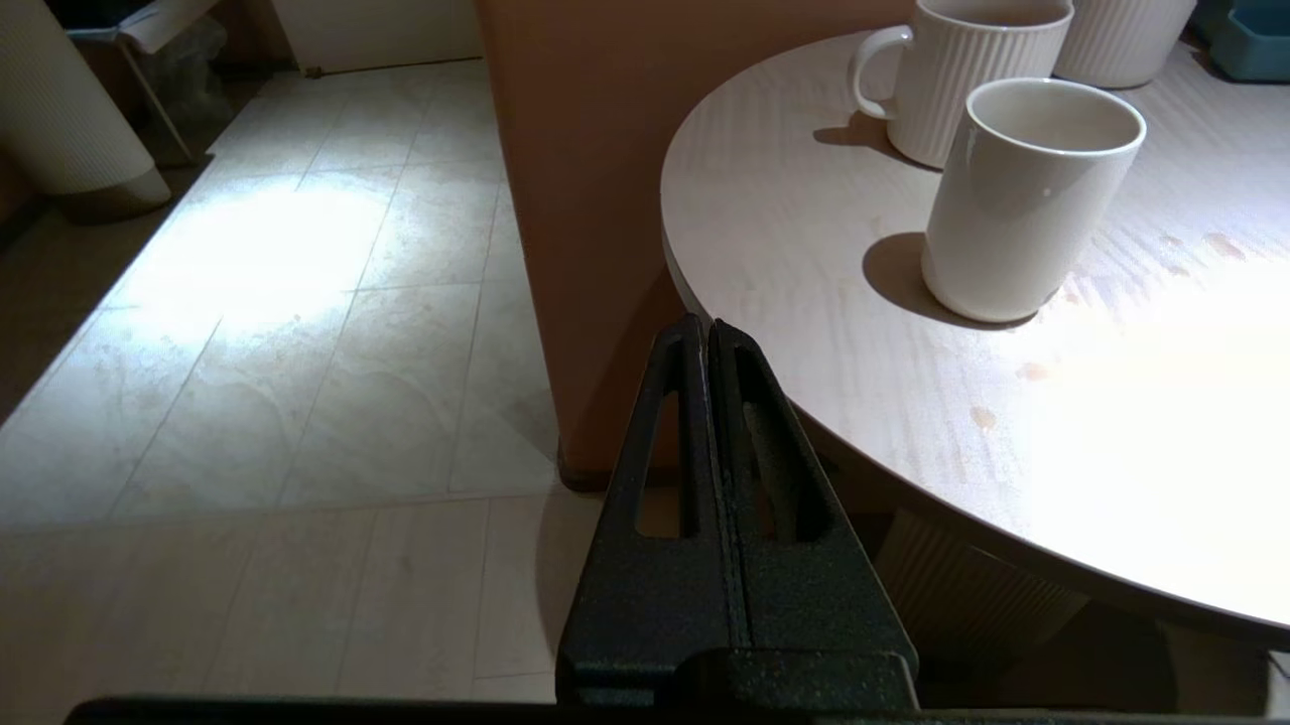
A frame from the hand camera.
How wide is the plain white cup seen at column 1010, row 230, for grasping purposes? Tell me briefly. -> It's about 80 mm across.
